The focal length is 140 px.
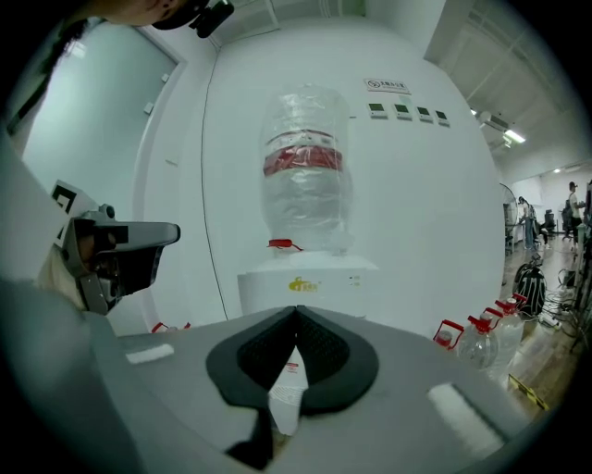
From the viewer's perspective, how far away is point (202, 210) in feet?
2.133

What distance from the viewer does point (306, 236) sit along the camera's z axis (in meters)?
0.344

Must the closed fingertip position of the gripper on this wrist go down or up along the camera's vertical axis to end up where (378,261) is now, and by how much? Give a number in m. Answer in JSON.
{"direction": "down", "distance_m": 0.051}

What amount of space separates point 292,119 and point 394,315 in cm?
80.0

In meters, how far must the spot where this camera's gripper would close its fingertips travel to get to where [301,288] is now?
0.171

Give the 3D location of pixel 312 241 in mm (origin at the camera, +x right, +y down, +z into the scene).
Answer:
(42, 14, 343)

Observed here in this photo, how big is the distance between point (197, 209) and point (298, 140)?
65.1 centimetres

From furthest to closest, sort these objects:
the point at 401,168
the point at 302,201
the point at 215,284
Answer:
the point at 215,284 > the point at 401,168 > the point at 302,201

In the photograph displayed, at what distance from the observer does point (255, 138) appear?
58.8 centimetres

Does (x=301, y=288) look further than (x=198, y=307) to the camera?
No

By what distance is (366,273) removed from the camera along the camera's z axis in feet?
0.816

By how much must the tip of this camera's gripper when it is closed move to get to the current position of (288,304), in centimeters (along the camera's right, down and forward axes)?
(-0.8, 9.2, 16.8)

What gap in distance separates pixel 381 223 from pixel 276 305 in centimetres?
48.1

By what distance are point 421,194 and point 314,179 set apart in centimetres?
52.4

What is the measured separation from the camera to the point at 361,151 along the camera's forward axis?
19.88 inches

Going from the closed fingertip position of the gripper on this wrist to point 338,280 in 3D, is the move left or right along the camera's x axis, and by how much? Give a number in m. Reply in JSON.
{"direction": "right", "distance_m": 0.090}

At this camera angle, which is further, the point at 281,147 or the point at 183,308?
the point at 183,308

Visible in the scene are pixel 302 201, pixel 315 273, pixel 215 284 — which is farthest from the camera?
pixel 215 284

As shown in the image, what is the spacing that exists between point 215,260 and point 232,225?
0.680 ft

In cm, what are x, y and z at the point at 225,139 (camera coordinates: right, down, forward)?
(-38.0, -52.3, 62.3)

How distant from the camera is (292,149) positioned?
0.300 metres

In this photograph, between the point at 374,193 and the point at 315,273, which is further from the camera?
the point at 374,193

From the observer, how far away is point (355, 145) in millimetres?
509

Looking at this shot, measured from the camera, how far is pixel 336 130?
0.323m

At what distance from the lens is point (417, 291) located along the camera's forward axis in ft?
1.521

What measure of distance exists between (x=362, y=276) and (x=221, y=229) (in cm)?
62.3

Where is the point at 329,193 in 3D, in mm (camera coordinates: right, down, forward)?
(80, -95, 308)
